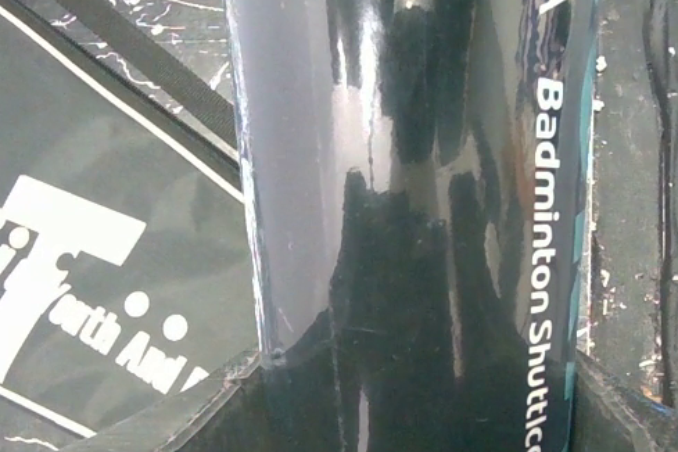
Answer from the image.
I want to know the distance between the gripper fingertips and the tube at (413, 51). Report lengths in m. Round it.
0.08
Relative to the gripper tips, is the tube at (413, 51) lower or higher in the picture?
higher
